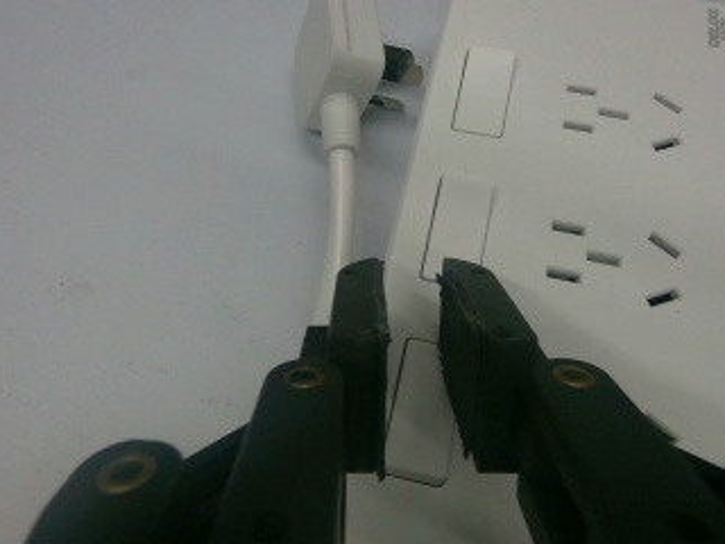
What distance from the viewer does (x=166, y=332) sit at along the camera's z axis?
14.3cm

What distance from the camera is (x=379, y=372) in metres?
0.07

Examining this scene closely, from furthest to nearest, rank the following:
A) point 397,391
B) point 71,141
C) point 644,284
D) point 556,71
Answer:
point 71,141, point 556,71, point 644,284, point 397,391

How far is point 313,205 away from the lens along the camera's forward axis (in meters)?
0.16

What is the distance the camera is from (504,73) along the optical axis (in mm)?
139

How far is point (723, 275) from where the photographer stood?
0.12 m

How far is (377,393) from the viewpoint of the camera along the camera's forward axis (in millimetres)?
74

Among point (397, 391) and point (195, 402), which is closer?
point (397, 391)

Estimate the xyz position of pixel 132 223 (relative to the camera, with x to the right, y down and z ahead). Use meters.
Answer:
(-0.073, -0.015, 0.156)

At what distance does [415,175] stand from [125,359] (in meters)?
0.10

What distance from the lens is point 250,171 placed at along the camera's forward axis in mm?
162

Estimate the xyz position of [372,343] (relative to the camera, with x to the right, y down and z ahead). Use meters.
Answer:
(0.002, 0.010, 0.072)

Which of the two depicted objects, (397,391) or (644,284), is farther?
(644,284)

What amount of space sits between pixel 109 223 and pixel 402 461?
0.12 metres

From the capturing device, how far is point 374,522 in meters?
0.10

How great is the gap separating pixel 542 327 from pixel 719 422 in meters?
0.04

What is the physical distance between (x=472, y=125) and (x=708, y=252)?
0.218 feet

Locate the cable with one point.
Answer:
(336, 227)
